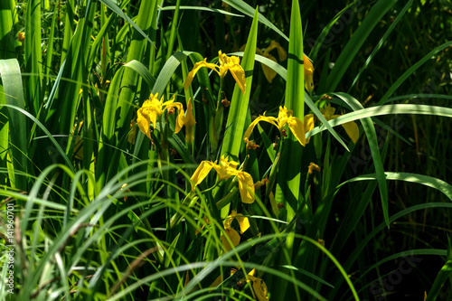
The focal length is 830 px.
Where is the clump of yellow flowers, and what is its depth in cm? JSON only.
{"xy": [226, 174], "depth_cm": 112.0}
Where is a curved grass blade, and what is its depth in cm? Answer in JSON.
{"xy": [373, 152], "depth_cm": 115.9}
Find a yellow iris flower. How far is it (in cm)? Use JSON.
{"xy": [282, 123], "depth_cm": 117.5}
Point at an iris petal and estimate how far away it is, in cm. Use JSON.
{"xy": [246, 187], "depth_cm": 111.2}
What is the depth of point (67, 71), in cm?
126.8
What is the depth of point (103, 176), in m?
1.23
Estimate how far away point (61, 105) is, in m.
1.28
